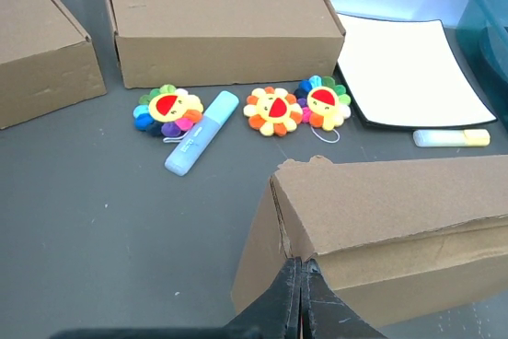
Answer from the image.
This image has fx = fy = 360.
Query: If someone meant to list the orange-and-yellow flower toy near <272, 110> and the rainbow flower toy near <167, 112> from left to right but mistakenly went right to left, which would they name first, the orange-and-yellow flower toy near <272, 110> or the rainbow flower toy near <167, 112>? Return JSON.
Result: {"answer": "the orange-and-yellow flower toy"}
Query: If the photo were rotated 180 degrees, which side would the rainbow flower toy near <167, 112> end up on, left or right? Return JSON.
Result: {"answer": "right"}
